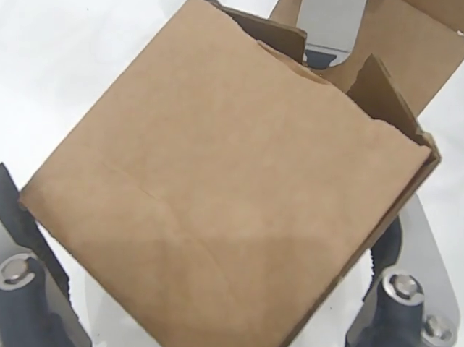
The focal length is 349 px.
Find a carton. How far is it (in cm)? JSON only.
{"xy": [210, 136], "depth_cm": 10.0}
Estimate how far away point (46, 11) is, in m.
0.242
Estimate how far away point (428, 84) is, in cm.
14.6
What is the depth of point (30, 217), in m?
0.100
